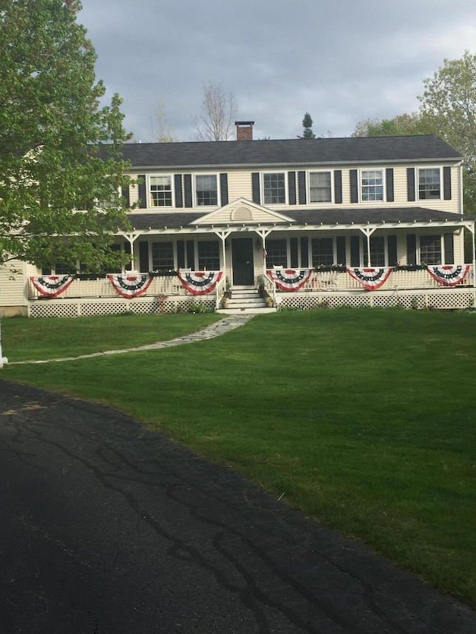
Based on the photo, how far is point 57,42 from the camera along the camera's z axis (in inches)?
945

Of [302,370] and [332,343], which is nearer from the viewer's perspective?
[302,370]

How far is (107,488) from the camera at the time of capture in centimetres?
592

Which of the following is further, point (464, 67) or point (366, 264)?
point (464, 67)

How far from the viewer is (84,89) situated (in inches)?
862

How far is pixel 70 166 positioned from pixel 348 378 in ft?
38.0

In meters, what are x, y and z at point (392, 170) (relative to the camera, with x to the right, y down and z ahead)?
(7.32, -6.96, 30.11)

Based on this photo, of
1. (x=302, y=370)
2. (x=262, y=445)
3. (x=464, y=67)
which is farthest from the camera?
(x=464, y=67)

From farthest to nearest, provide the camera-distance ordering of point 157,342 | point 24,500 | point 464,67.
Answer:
point 464,67, point 157,342, point 24,500

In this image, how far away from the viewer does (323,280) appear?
2661 cm

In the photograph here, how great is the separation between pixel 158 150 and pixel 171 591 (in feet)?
97.8

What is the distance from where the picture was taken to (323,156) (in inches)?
1198

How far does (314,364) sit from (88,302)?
1469 centimetres

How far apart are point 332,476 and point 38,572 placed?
2913 mm

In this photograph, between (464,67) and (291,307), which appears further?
(464,67)

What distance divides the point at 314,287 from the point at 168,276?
20.1 ft

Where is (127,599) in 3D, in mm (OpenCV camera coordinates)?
(-658, 1688, 3784)

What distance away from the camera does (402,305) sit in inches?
1047

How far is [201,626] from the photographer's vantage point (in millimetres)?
3496

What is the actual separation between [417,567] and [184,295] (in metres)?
22.7

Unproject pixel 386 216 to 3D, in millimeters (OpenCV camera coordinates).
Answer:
(6601, -4502, 28249)

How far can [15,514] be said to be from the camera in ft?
17.2

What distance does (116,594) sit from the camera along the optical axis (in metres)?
3.85
